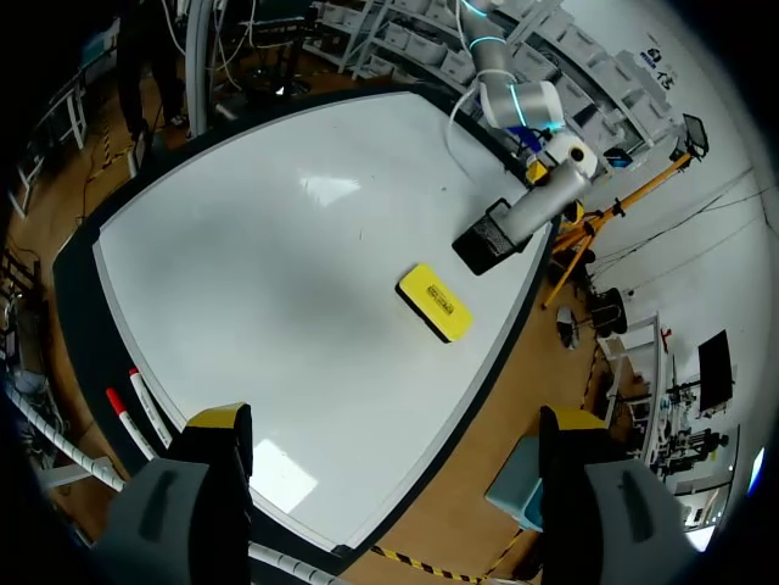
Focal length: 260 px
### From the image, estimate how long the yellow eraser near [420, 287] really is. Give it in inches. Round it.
4

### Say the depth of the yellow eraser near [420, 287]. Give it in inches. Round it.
13

